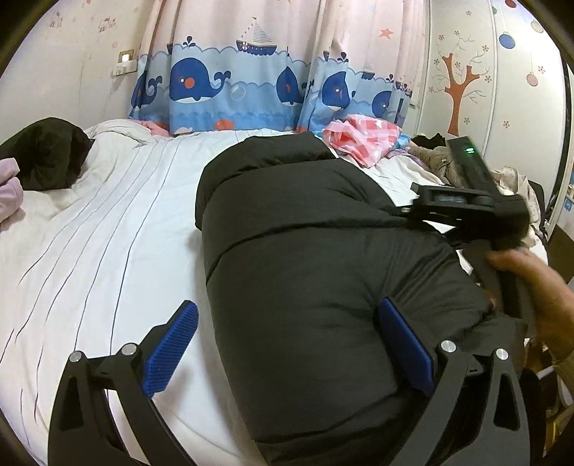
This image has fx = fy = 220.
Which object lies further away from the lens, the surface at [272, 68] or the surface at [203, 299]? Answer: the surface at [272, 68]
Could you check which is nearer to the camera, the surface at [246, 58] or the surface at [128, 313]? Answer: the surface at [128, 313]
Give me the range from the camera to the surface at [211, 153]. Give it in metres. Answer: about 0.714 meters
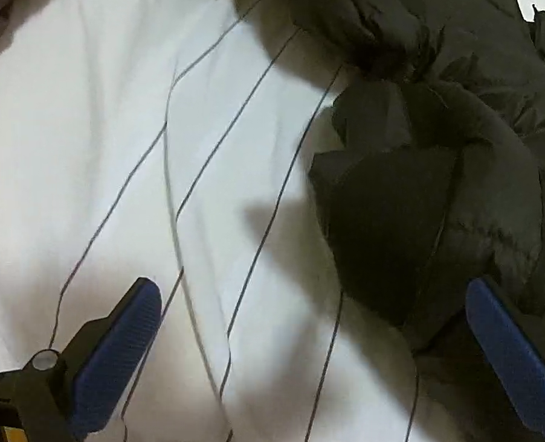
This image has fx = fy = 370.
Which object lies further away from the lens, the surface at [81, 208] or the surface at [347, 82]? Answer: the surface at [347, 82]
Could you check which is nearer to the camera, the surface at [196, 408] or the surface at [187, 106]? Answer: the surface at [196, 408]
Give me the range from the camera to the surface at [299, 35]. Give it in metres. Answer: about 0.313 meters
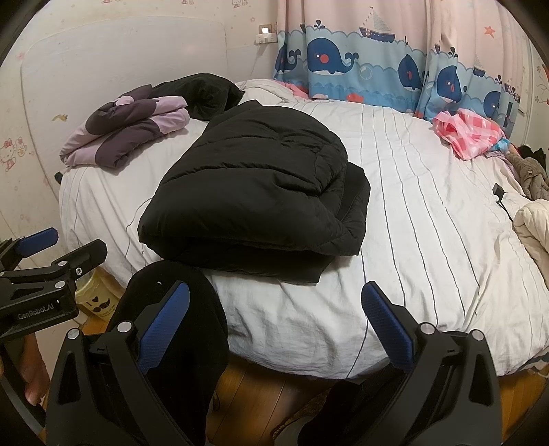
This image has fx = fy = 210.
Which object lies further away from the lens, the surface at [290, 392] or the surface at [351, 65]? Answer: the surface at [351, 65]
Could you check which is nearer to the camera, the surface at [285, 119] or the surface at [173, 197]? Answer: the surface at [173, 197]
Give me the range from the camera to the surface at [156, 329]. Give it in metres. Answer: about 0.069 meters
